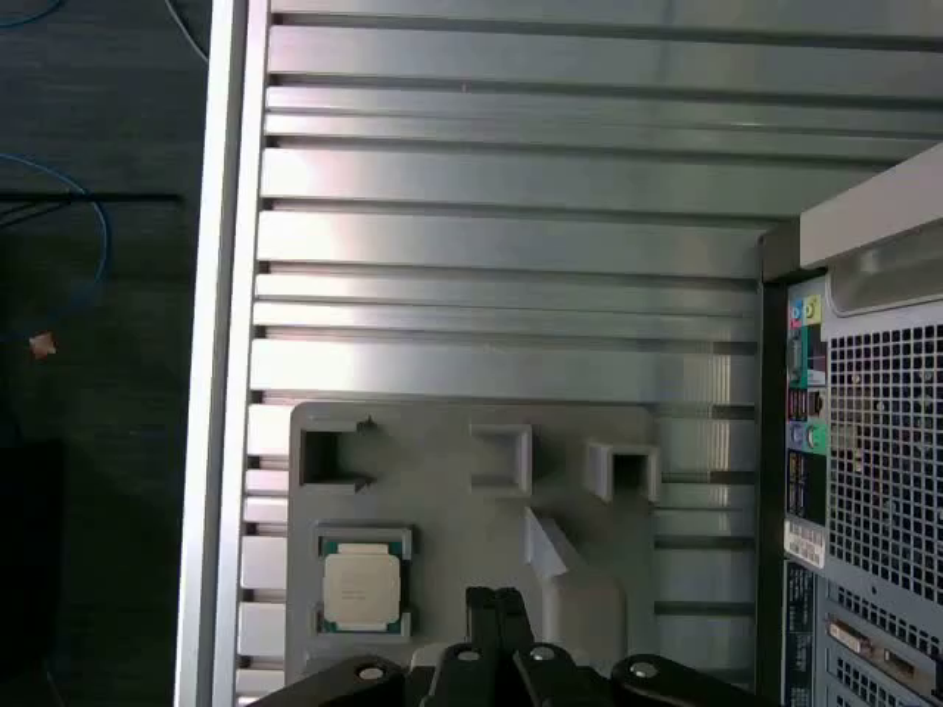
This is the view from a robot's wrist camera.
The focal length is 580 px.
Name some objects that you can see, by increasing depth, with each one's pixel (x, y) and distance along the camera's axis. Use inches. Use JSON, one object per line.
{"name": "computer tower", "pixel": [850, 603], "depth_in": 12.1}
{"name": "blue cable", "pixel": [81, 298], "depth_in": 47.5}

